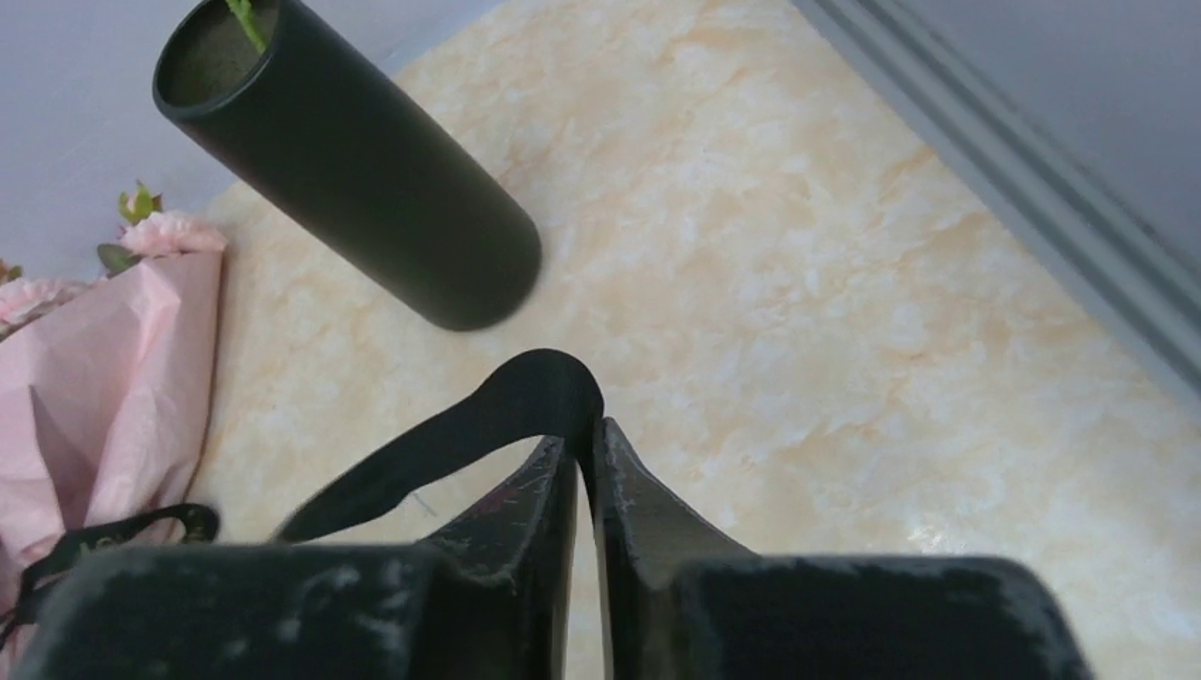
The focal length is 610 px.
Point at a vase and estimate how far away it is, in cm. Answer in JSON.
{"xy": [293, 112], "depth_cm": 24.5}
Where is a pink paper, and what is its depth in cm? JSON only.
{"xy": [106, 367], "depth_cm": 44.4}
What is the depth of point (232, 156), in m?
0.254
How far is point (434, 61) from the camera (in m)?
0.527
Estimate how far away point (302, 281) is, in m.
0.489
